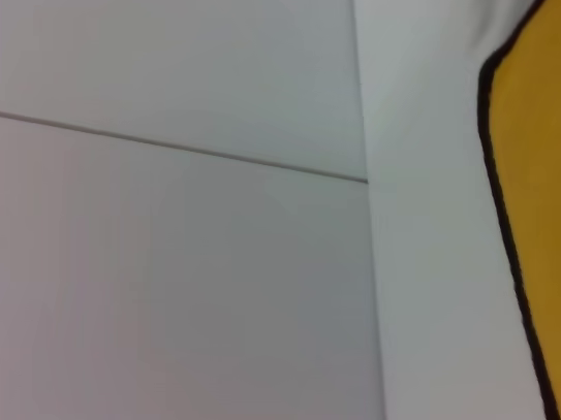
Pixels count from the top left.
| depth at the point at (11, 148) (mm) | 470 |
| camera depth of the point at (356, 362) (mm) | 514 |
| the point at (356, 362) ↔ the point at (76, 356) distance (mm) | 217 |
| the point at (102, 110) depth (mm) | 522 |
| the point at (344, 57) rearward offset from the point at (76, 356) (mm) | 250 |
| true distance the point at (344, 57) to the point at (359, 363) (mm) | 338 |
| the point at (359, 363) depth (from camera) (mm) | 514 |
